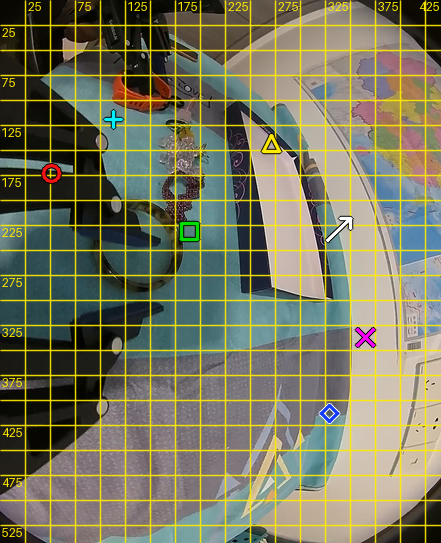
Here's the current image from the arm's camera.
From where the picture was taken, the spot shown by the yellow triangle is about 32.6 cm away.
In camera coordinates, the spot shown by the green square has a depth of 16.2 cm.
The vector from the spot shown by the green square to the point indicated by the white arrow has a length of 36.5 cm.
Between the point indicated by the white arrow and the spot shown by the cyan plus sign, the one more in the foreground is the spot shown by the cyan plus sign.
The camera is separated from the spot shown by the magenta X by 28.1 cm.
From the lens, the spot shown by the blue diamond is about 27.0 cm away.
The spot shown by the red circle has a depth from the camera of 4.4 cm.
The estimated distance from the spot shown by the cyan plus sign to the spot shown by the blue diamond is 52.0 cm.
